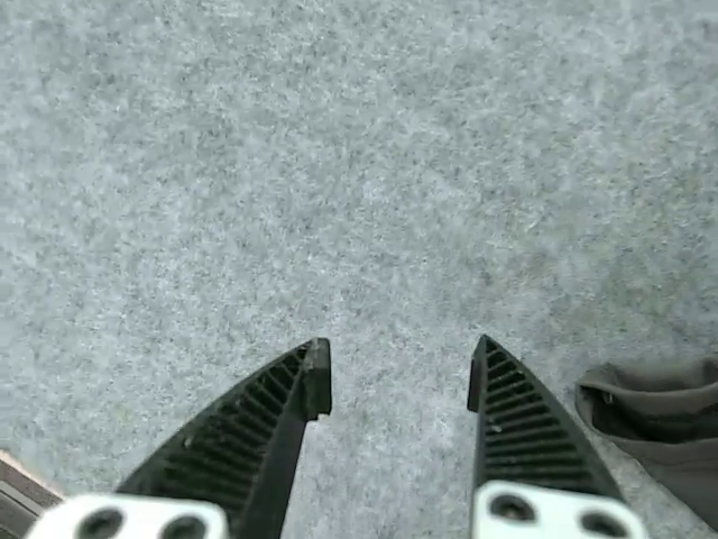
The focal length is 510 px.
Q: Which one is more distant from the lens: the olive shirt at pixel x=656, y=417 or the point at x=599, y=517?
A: olive shirt at pixel x=656, y=417
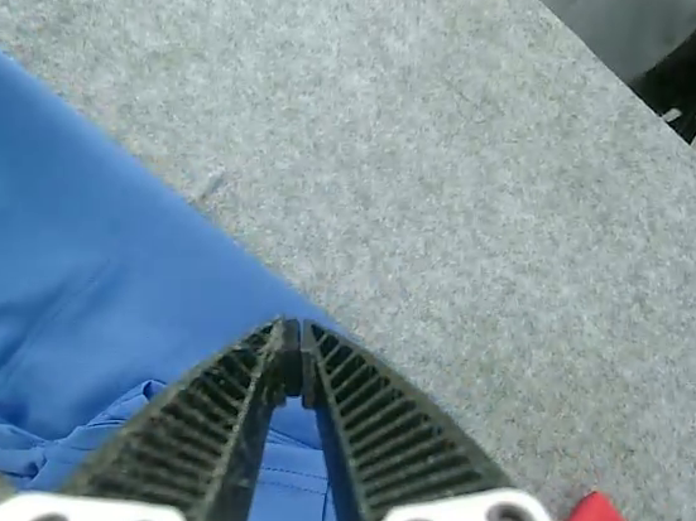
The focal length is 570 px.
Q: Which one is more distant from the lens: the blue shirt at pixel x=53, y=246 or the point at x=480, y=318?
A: point at x=480, y=318
